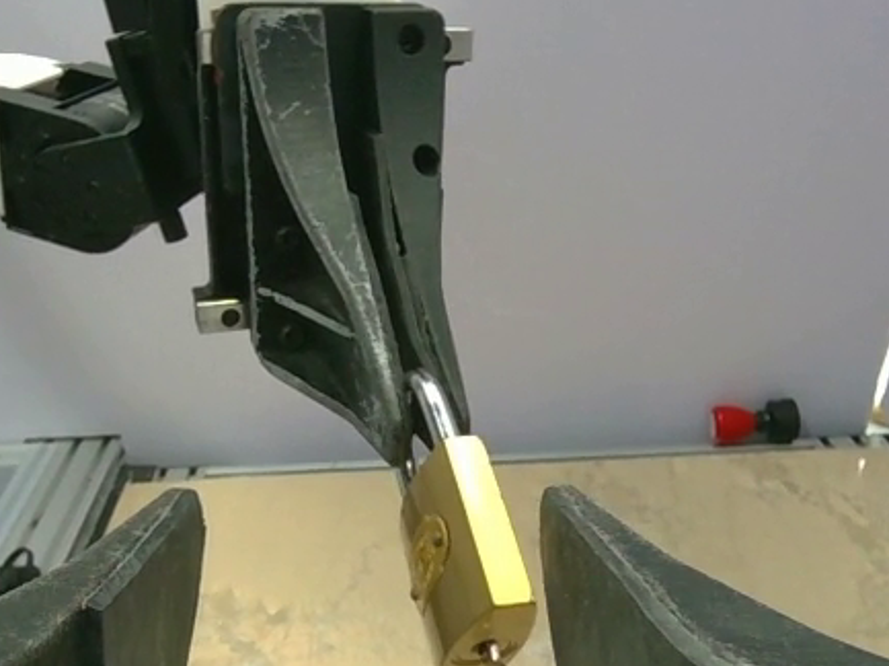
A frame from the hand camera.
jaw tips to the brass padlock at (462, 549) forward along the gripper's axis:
10 millimeters
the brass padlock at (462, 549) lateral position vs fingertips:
Right by 19 millimeters
